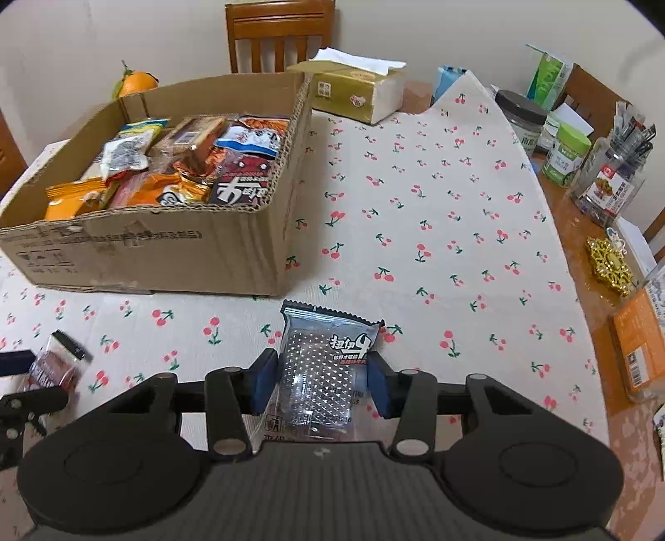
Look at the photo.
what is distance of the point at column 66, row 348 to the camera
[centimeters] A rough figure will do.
The point at column 66, row 348 sits about 17 cm away.
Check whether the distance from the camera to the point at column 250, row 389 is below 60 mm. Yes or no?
No
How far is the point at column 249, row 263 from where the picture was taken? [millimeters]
Around 166 mm.
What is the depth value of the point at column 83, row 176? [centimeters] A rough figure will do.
It's roughly 24 cm from the lens.
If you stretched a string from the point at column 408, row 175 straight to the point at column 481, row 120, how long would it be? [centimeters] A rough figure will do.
That's roughly 14 cm.
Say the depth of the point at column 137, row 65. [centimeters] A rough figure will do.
89 cm from the camera.
